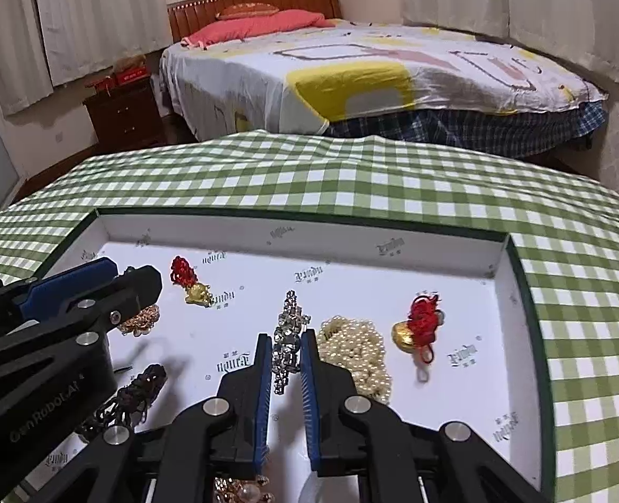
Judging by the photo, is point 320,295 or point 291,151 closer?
point 320,295

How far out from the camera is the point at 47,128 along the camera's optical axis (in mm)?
1640

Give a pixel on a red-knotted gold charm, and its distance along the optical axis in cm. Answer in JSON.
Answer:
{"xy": [416, 324], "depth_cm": 15.7}

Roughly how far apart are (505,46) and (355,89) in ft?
3.96

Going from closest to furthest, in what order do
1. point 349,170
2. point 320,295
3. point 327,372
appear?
1. point 327,372
2. point 320,295
3. point 349,170

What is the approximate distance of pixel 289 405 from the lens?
14.2 cm

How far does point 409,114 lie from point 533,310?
1.446ft

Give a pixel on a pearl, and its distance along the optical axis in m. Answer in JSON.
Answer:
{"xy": [241, 502], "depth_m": 0.099}

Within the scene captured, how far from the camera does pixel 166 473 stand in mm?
48

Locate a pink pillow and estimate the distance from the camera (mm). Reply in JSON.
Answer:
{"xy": [263, 23], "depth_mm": 1604}

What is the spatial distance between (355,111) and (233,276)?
0.36 metres

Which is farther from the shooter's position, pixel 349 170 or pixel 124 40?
pixel 124 40

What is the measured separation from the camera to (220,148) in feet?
1.27

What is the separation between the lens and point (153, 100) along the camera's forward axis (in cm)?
170.4

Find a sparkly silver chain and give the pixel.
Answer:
(287, 340)

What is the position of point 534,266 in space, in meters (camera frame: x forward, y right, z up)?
(0.197, 0.166, -0.009)

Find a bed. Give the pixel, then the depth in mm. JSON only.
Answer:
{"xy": [374, 76], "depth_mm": 439}

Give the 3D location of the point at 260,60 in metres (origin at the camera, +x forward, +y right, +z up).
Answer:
(0.533, -0.087, 0.363)

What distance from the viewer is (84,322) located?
0.269 ft

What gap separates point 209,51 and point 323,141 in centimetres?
116.1

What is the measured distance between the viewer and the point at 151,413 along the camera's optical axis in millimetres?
138

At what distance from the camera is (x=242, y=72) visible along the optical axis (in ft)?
1.72
